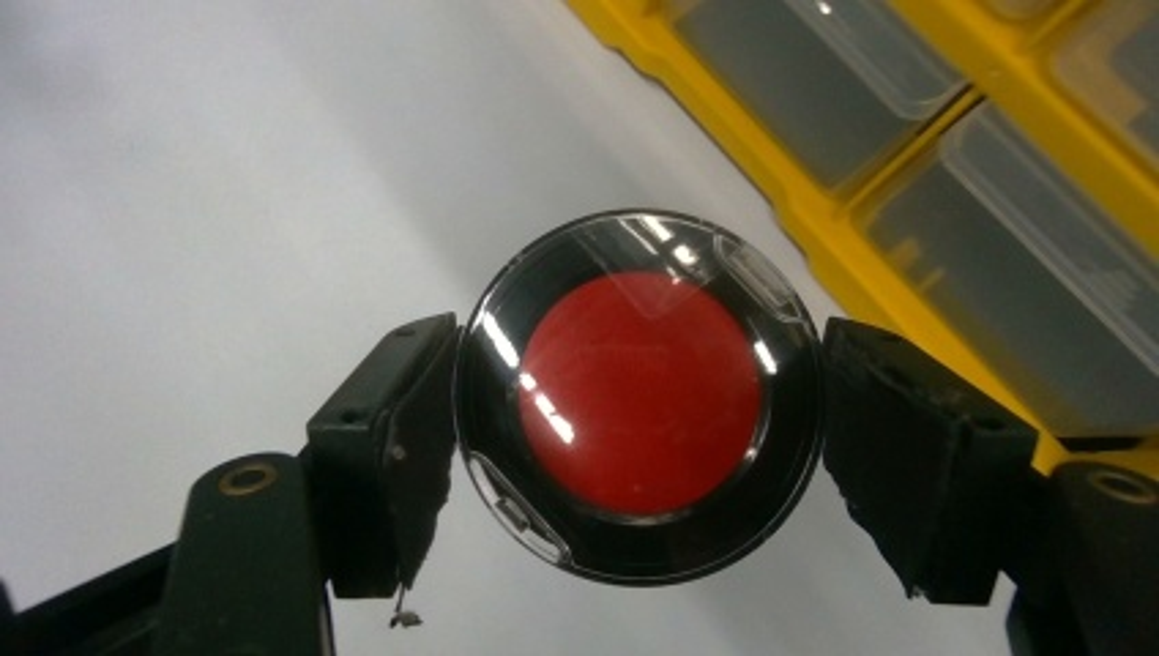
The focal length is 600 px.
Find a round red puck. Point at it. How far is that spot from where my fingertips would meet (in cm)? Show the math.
Where the fingertips would meet: pixel (625, 361), depth ≈ 11.2 cm
Round red puck: pixel (638, 394), depth ≈ 8.5 cm
Forward = object depth - fingertip depth = 8.5 - 11.2 = -2.7 cm
Right of the fingertips ≈ 0.0 cm
Down from the fingertips ≈ 0.3 cm
Total distance = √(forward² + right² + down²) = √((-2.7)² + 0.0² + 0.3²) = 2.7 cm
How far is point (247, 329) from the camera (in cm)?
24.0
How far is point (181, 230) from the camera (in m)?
0.25
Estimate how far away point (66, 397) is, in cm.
23.0
